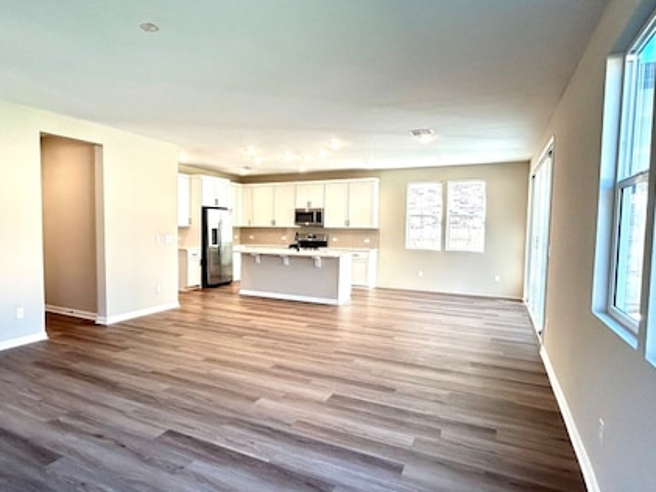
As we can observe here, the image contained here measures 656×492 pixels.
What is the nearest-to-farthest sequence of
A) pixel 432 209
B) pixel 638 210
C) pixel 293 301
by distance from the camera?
1. pixel 638 210
2. pixel 293 301
3. pixel 432 209

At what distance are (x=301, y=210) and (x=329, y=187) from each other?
82cm

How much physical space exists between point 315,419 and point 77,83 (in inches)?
134

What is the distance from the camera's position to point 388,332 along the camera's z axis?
5488 millimetres

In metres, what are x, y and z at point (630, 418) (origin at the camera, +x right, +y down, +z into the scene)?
(1.19, 0.70, 1.87)

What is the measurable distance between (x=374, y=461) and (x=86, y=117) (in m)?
4.64

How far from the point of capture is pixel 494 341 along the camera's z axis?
526 centimetres

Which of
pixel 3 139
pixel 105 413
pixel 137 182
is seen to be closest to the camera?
pixel 105 413

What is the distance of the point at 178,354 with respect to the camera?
4186 mm

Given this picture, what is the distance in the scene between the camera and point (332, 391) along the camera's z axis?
3.46m

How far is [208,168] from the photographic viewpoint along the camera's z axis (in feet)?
29.7

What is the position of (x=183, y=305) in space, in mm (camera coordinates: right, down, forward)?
(-2389, 979, 6611)

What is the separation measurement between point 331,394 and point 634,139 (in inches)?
99.2

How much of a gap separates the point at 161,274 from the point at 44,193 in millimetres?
2030

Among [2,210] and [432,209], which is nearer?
[2,210]

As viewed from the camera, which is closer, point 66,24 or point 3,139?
point 66,24

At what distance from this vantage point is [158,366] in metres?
3.80

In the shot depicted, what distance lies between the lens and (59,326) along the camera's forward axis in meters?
5.08

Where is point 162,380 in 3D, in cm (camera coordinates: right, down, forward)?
(-144, 116, 347)

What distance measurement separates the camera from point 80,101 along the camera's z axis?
401 cm

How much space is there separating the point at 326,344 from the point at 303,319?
4.08 ft

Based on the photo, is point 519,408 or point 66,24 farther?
point 519,408

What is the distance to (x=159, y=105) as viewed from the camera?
4157 millimetres
